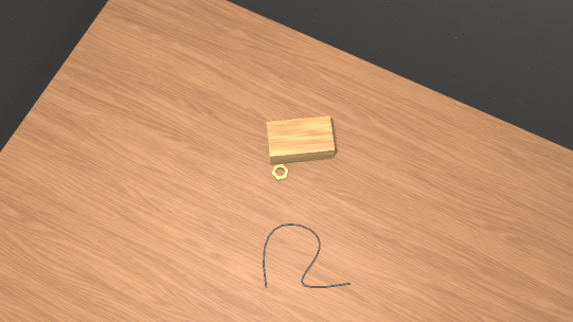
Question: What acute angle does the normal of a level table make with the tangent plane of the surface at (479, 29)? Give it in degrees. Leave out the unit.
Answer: 0

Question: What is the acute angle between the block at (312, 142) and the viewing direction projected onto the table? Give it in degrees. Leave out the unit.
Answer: 83

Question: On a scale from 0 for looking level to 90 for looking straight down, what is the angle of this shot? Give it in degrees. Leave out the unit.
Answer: 74

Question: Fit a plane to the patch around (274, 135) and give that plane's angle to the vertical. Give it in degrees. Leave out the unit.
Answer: 90

